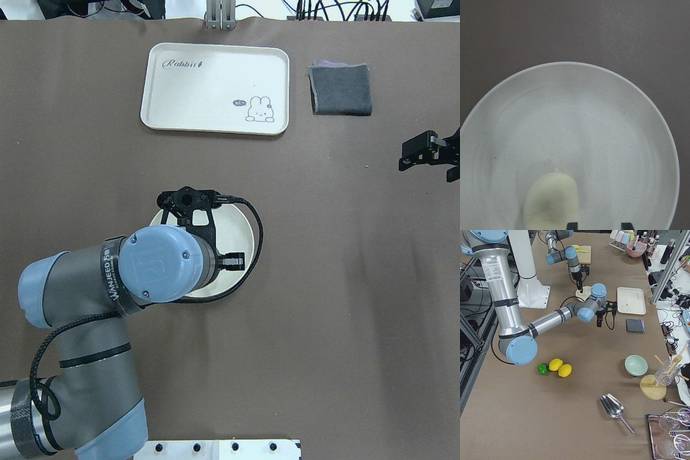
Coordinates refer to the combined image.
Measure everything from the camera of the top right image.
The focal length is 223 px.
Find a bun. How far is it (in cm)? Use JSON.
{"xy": [550, 201], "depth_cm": 20.6}
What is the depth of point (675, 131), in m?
0.24
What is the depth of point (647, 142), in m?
0.22
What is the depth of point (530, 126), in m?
0.22
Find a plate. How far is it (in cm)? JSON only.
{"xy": [574, 119], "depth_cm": 22.8}
